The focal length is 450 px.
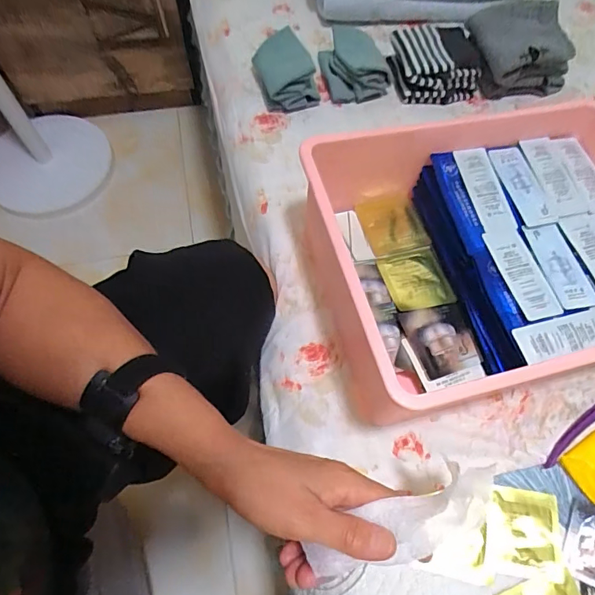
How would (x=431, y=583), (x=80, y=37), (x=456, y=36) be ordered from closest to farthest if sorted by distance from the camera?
(x=431, y=583) → (x=456, y=36) → (x=80, y=37)

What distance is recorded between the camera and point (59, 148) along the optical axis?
3.602 ft

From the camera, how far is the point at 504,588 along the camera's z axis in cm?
33.2

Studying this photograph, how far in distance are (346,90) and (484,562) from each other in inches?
19.89

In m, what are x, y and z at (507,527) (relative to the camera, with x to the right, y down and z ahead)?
(0.170, 0.186, 0.351)

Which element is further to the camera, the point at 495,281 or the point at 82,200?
the point at 82,200

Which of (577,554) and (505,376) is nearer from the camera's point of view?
(505,376)

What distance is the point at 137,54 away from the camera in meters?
1.009

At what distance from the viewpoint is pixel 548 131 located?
1.475 ft

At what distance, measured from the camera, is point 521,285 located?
0.378m

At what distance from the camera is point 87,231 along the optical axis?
41.90 inches

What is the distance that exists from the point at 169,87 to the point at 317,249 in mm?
815

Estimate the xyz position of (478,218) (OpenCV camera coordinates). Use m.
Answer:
(0.165, -0.071, 0.409)

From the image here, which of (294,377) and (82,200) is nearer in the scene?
(294,377)

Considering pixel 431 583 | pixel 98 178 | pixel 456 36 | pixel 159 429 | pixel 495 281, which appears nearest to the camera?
pixel 159 429

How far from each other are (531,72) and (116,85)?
90.8 centimetres

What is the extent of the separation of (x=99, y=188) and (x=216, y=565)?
86.2 cm

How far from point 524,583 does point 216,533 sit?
54.7 centimetres

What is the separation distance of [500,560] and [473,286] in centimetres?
22.3

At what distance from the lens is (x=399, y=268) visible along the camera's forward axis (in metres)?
0.437

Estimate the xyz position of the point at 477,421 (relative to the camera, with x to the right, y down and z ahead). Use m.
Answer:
(0.157, 0.108, 0.383)

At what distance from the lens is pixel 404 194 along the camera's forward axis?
0.464 meters

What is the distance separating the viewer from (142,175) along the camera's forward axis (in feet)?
3.512
